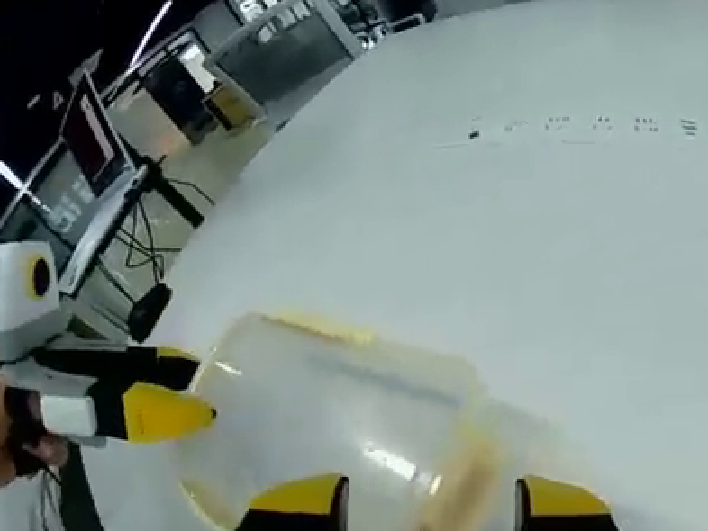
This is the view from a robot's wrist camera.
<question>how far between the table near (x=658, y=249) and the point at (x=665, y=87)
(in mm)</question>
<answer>217 mm</answer>
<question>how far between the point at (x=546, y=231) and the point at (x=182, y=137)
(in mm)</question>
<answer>5098 mm</answer>
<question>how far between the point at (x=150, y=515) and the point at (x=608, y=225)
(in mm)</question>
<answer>471 mm</answer>
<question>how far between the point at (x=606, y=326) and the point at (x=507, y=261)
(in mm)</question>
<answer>81 mm</answer>
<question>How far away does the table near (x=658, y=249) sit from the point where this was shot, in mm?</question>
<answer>173 mm</answer>
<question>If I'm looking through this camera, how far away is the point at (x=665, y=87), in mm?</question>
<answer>246 mm</answer>
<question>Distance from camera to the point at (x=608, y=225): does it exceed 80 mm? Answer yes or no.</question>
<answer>Yes</answer>
